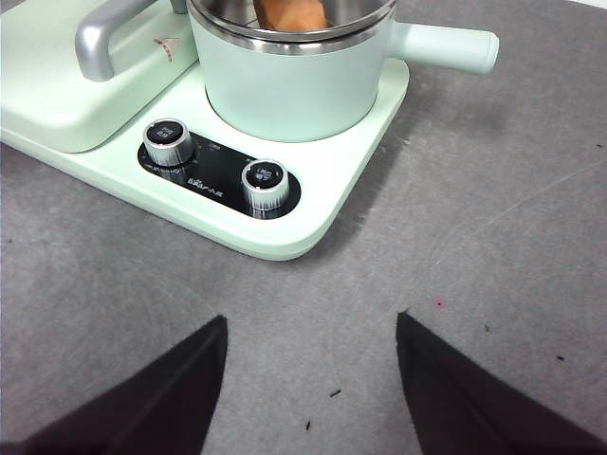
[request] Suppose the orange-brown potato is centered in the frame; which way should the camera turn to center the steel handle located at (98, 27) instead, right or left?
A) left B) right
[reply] A) left
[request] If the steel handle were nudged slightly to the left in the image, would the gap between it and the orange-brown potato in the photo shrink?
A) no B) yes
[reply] A) no
